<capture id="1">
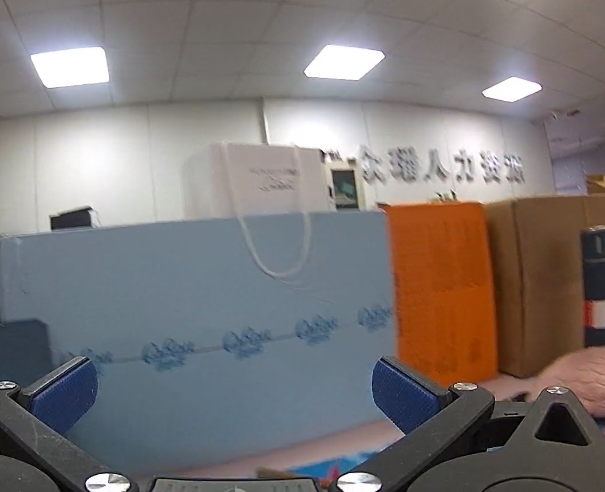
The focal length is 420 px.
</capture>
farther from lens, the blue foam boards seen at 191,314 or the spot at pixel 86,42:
the spot at pixel 86,42
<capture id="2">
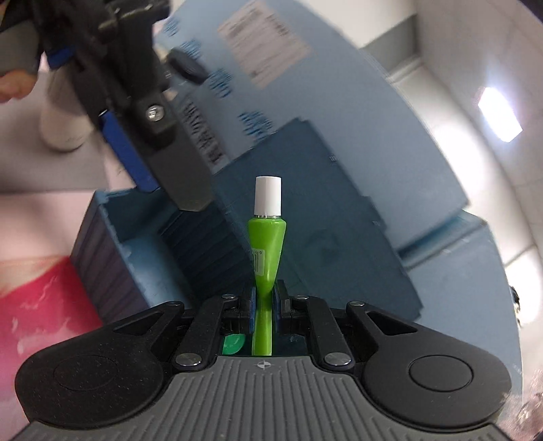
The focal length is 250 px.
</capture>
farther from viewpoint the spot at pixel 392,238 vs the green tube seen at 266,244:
the spot at pixel 392,238
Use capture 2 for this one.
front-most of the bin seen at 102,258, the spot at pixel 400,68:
the bin seen at 102,258
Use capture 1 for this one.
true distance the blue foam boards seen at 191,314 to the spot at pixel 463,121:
562cm
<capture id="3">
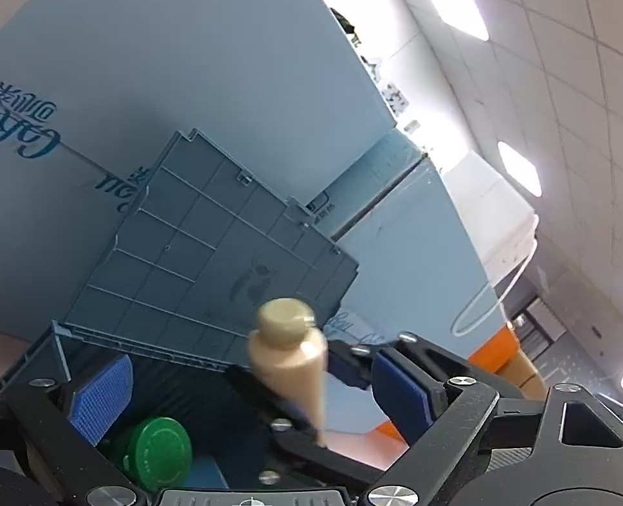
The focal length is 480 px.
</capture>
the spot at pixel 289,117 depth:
26cm
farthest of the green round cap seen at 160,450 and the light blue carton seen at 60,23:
the green round cap
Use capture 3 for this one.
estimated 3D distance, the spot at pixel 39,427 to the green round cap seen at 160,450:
19cm
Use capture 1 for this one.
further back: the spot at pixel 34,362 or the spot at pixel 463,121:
the spot at pixel 463,121
